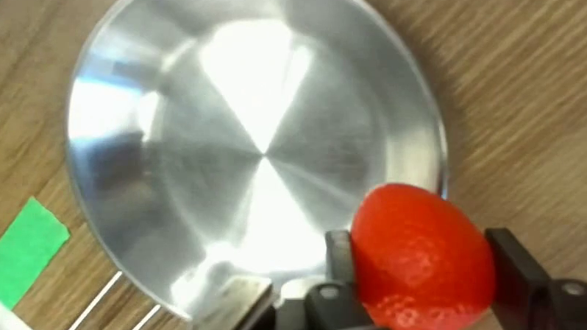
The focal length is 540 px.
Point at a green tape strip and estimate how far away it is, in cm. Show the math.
Position in the image: (35, 235)
Edges: (0, 237), (42, 269)
Size in pixels = √((42 − 0)² + (269 − 237)²) = 53 px
Physical size ≈ 2.4 cm
Distance = focal length × physical size ÷ size in pixels = 540 × 2.4 ÷ 53 = 24.5 cm
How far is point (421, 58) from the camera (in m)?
0.190
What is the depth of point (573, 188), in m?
0.195
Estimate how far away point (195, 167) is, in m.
0.218
